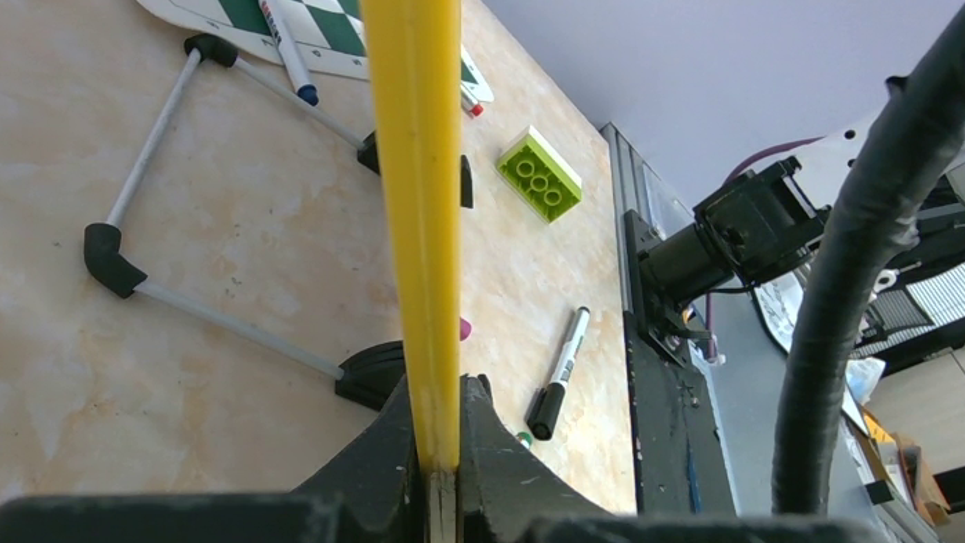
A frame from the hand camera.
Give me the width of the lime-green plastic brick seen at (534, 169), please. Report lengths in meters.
0.041
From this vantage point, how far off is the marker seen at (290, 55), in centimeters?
32.0
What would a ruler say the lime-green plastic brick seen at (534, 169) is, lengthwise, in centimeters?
6.9
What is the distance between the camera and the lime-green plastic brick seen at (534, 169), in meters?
0.465
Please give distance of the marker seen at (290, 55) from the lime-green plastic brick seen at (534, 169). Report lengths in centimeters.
21.3
